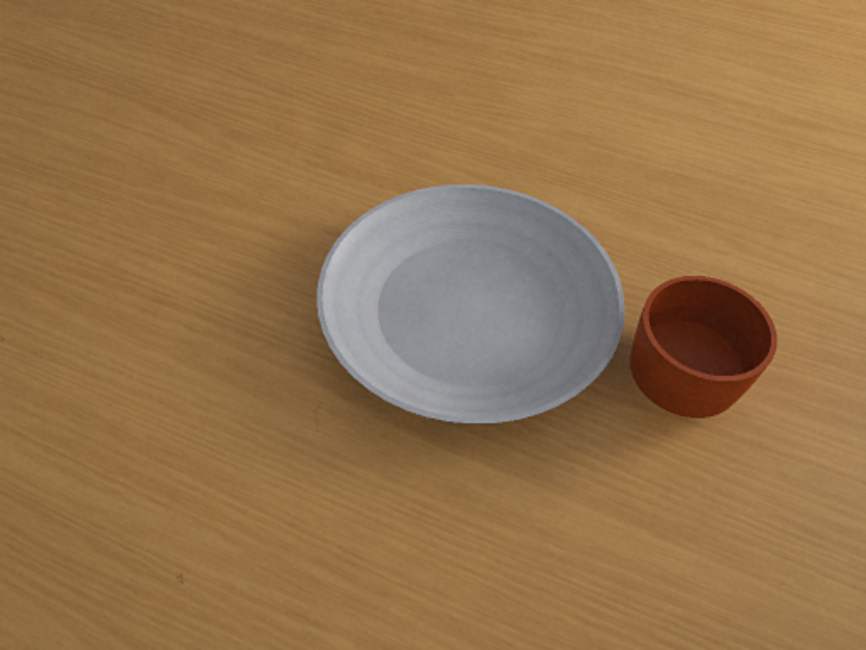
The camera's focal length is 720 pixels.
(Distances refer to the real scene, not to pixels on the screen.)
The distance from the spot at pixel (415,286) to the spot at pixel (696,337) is 13 centimeters.
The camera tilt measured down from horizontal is 53 deg.
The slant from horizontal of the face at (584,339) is 28 deg.
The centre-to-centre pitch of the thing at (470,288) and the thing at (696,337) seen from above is 10 centimeters.
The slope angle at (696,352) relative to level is 0 deg.
